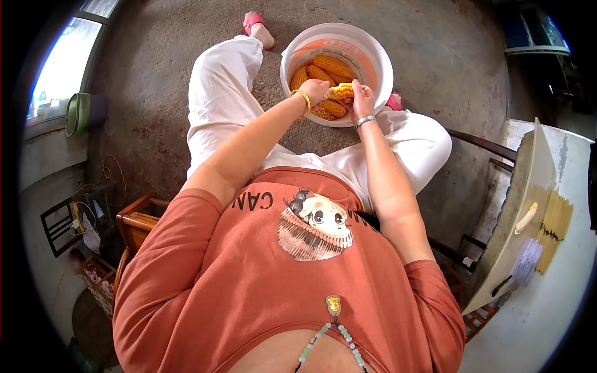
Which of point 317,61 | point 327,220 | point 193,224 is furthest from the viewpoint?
point 317,61

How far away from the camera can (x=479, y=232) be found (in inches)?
44.52

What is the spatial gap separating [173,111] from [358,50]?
82.1 centimetres

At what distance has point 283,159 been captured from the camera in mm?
361

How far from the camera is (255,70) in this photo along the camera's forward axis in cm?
52.9

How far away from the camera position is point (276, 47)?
655 mm

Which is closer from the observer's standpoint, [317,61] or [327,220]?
[327,220]

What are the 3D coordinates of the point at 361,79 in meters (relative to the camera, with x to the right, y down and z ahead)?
(0.190, -0.412, 0.618)

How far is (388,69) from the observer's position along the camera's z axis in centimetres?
43.5

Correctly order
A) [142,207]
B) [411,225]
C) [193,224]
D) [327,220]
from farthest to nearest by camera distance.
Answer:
[142,207], [411,225], [327,220], [193,224]

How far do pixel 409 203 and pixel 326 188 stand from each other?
0.538 ft

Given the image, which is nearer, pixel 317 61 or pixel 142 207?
pixel 317 61

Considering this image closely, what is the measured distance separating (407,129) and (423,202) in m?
0.803

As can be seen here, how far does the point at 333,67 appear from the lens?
595 mm

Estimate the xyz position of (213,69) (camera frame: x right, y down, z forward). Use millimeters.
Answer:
(-216, -262, 319)

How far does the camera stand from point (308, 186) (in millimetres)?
322

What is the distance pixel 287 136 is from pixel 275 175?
0.530 m

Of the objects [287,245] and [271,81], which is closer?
[287,245]

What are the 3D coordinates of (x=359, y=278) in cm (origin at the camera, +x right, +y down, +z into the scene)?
(5.0, 9.3, 18.0)

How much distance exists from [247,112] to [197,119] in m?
0.117

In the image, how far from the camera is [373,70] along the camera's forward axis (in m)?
0.516

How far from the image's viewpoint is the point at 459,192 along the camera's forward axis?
1.041 meters

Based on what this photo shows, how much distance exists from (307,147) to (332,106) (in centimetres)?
22.7
